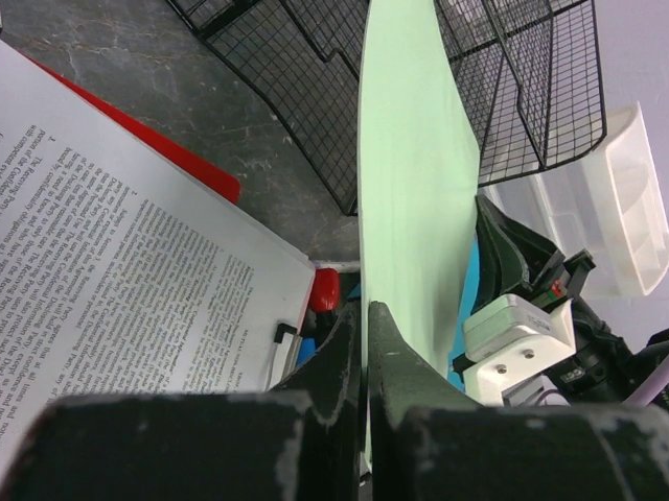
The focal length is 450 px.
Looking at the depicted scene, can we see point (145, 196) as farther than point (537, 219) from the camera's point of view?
No

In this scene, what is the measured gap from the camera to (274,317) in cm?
34.7

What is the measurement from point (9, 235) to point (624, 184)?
2.253 feet

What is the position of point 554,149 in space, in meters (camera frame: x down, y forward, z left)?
(-0.087, 0.372, -0.189)

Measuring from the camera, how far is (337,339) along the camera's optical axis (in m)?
0.104

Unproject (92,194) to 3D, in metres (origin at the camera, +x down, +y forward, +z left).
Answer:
(-0.030, 0.250, 0.128)

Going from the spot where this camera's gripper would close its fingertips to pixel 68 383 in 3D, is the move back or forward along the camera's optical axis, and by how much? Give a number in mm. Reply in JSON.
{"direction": "forward", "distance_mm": 90}

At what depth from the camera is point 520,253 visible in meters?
0.321

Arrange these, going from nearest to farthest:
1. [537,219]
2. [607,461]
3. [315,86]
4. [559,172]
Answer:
[607,461] < [315,86] < [559,172] < [537,219]

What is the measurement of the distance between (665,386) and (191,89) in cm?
38.9

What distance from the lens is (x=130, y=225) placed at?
0.265 m

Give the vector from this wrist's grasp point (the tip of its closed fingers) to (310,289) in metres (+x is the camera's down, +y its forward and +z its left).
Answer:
(0.014, 0.235, 0.030)

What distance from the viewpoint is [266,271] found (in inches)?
13.48

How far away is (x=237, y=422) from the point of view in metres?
0.034

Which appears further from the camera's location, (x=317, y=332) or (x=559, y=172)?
(x=559, y=172)

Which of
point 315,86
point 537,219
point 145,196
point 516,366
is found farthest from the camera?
point 537,219

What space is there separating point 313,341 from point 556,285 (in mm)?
198

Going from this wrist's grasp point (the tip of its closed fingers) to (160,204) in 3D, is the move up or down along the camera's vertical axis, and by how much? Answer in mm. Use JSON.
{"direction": "up", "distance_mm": 47}

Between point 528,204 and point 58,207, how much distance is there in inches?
22.03

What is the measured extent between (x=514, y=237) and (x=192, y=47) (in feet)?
0.993

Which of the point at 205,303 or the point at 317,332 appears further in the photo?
the point at 317,332

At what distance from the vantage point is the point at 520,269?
302 millimetres

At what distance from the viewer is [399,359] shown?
9.2 centimetres

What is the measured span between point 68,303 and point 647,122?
2.980ft

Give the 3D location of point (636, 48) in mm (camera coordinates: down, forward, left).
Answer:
(-368, 772, -548)

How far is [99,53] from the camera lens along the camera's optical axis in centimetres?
31.6

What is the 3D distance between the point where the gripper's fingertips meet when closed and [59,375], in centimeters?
17.6
